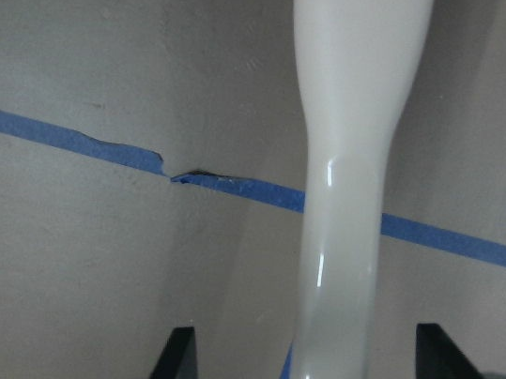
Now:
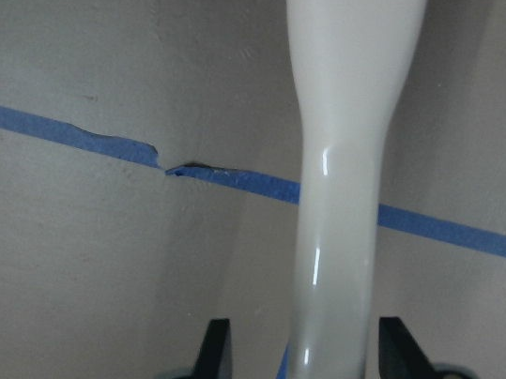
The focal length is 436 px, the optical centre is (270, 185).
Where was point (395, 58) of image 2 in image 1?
[399, 72]
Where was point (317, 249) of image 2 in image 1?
[321, 256]
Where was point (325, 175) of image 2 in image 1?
[329, 184]
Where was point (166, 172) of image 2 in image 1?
[171, 179]
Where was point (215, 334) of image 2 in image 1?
on the gripper
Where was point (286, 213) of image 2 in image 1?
[290, 221]
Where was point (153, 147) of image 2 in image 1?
[159, 155]
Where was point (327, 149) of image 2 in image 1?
[332, 158]
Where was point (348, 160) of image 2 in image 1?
[353, 171]
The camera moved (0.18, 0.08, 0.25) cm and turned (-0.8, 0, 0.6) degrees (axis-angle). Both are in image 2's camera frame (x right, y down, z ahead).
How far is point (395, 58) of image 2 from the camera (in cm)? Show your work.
Match in image 1: (399, 72)
Lens distortion: small
Without the rotation = (399, 72) rotated by (0.8, 0, -0.6) degrees = (398, 64)
Shift in y = 64 − 58 = 6 px, too small to triangulate
Depth ≈ 11.8 cm
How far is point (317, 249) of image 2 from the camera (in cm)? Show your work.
Match in image 1: (321, 256)
Lens distortion: small
Without the rotation = (321, 256) rotated by (0.8, 0, -0.6) degrees = (322, 249)
Shift in x = 322 − 317 = 5 px, too small to triangulate
Depth ≈ 12.3 cm
